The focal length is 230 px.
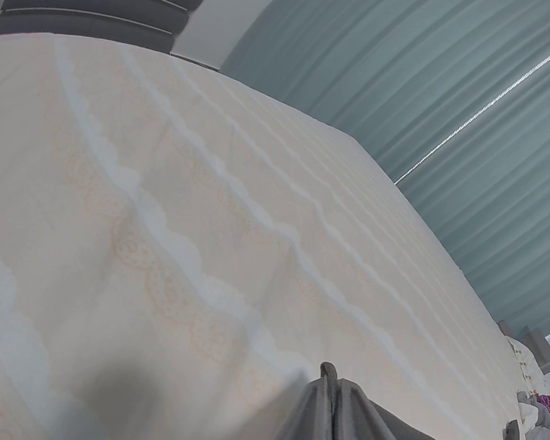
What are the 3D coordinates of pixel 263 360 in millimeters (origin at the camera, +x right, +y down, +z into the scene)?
(-8, 63, 93)

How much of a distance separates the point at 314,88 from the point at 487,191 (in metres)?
1.297

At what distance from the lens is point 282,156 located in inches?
11.26

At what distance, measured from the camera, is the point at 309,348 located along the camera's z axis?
0.112 m

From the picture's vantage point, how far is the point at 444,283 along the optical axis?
415mm

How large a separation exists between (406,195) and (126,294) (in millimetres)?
1483

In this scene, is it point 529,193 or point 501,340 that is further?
point 529,193

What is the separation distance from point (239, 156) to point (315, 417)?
0.206 meters

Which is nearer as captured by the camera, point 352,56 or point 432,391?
point 432,391

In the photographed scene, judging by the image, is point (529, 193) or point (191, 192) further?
point (529, 193)

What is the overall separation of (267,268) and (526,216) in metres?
1.701

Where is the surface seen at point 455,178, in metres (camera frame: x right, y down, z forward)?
(1.041, -0.300, 1.117)

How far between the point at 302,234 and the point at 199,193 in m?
0.085

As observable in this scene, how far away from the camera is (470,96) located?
999 mm

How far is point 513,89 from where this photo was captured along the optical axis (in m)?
0.846

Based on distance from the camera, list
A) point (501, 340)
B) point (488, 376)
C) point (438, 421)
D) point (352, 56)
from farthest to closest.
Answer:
point (352, 56) → point (501, 340) → point (488, 376) → point (438, 421)

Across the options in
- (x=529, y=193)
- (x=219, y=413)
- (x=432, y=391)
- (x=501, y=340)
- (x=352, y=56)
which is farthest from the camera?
(x=352, y=56)

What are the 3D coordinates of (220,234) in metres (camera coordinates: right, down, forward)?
(-0.032, 0.008, 0.137)

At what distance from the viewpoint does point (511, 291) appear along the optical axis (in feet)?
3.201

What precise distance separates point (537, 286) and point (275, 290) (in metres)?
1.934

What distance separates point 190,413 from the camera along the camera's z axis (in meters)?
0.063

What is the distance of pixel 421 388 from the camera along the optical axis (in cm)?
13.3

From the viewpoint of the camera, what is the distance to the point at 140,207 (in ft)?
0.386
